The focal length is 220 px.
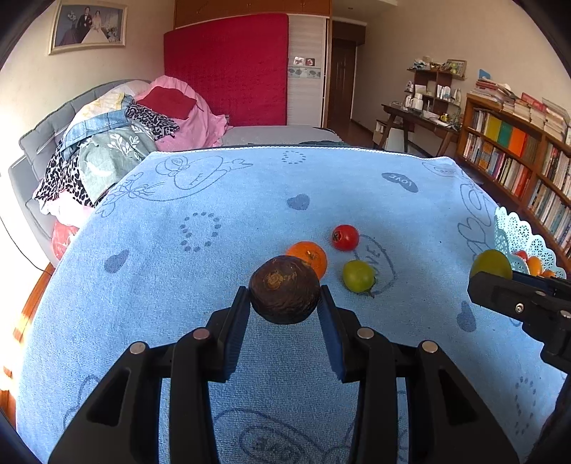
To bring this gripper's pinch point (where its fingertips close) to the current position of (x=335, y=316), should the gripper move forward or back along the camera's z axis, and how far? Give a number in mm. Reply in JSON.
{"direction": "back", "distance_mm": 39}

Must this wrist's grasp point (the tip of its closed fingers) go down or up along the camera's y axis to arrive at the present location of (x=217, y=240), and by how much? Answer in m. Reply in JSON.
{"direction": "up", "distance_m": 0.030}

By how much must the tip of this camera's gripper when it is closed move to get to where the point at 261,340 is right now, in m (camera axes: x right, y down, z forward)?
(-0.016, 0.044, 0.022)

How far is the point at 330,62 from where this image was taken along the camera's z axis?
2.51 metres

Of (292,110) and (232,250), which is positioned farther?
(292,110)

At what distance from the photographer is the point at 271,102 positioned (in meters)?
2.58

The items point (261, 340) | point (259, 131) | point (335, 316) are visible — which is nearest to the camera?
point (335, 316)

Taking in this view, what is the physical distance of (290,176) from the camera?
0.34 metres

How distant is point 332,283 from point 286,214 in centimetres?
10.7

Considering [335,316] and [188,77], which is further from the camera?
[188,77]

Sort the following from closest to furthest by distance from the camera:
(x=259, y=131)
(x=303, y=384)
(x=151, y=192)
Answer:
(x=303, y=384)
(x=151, y=192)
(x=259, y=131)

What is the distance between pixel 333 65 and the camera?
3947 mm

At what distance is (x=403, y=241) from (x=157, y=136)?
3.746 feet

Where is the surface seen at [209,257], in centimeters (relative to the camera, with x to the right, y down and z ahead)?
(-7.3, 2.2, 21.0)

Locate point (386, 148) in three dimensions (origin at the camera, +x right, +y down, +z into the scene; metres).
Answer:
(1.363, -1.154, 2.520)

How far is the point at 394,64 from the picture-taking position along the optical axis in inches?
91.59

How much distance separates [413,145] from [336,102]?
3.03 metres

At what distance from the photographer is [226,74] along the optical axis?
229.4 centimetres

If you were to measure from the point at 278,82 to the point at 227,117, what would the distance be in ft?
2.73

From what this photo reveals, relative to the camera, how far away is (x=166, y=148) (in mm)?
924

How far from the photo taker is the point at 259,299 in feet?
0.37

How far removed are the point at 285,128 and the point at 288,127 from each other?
0.06m

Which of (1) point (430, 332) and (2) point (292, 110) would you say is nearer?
(1) point (430, 332)

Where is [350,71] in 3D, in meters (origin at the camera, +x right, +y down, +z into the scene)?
(1.627, -4.000, 4.055)

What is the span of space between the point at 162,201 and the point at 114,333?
0.646ft

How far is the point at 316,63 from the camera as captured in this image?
2523 mm

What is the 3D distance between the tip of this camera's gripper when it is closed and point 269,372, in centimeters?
6.3
